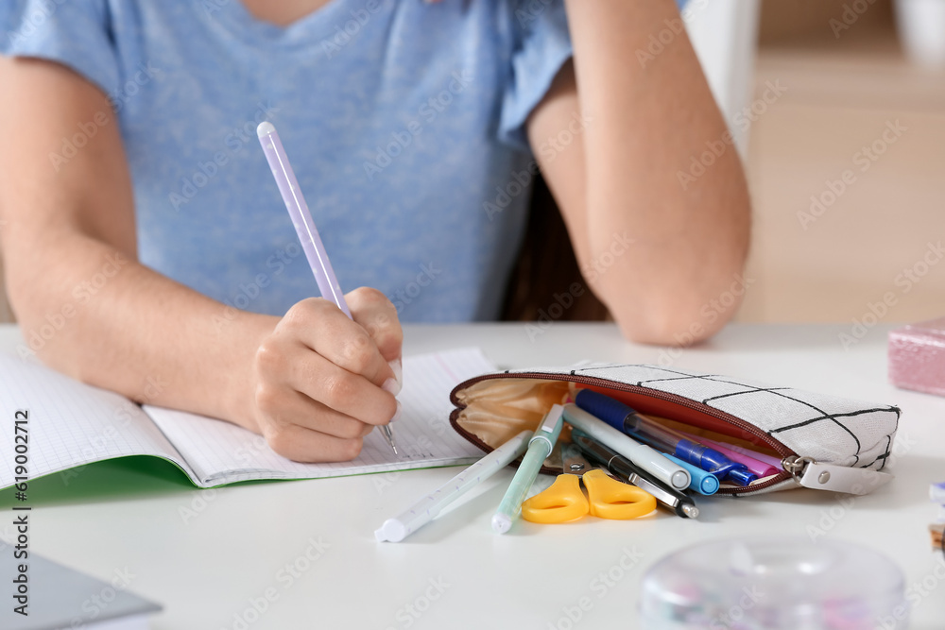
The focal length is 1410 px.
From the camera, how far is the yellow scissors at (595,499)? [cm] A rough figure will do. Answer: Approx. 55 centimeters.
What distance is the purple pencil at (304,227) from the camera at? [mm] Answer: Approx. 628 millimeters.
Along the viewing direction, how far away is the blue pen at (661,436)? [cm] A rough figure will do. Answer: Approx. 58 centimeters.
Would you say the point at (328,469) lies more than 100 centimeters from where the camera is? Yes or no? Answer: No.
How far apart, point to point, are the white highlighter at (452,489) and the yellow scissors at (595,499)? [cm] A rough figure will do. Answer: Approx. 6 centimeters.
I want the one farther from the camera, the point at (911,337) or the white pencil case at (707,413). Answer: The point at (911,337).
